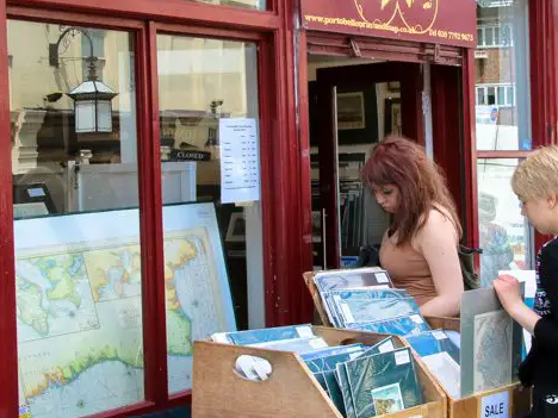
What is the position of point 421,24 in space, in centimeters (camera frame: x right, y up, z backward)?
(73, 95, -574)

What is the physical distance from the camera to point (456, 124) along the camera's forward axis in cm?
633

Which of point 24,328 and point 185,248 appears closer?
point 24,328

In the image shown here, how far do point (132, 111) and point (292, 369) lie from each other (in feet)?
4.90

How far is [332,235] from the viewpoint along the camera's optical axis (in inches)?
269

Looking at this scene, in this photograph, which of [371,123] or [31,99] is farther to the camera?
[371,123]

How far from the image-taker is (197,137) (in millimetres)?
4688

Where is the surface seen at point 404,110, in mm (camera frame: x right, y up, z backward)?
(726, 572, -6431)

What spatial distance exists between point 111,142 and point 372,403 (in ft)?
5.07

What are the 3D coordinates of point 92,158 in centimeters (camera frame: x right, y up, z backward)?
(-72, 19, -426)

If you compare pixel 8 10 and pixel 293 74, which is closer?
pixel 8 10

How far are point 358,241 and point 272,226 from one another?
213cm

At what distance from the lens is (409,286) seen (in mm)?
4576

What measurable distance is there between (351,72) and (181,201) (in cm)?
244

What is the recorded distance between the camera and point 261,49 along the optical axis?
4946 millimetres

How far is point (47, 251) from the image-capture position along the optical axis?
4047 millimetres

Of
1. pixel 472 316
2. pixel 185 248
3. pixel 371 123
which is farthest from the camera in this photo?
pixel 371 123

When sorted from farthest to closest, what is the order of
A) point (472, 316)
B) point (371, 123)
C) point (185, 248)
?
point (371, 123)
point (185, 248)
point (472, 316)

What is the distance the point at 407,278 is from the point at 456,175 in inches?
75.0

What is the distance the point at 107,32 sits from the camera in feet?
14.0

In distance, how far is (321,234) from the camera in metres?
6.90

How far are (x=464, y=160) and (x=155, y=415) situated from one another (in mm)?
2894

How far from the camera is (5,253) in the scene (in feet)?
12.0
